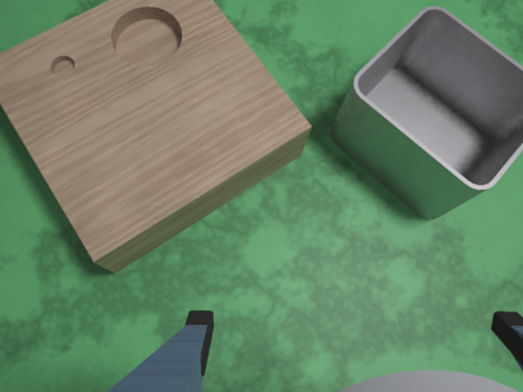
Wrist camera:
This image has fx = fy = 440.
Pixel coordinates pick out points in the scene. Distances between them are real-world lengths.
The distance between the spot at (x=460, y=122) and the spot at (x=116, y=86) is 0.276 metres.
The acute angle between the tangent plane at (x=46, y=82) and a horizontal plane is 0°.
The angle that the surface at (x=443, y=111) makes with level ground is 0°.
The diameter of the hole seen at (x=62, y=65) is 0.017 metres.
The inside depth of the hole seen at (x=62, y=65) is 0.006 metres.
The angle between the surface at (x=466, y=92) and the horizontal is 90°.
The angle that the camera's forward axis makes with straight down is 18°.
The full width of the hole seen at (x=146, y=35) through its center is 0.051 metres.
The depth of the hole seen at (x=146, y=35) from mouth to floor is 0.014 metres.
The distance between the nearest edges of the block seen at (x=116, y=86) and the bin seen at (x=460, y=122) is 0.029 metres.
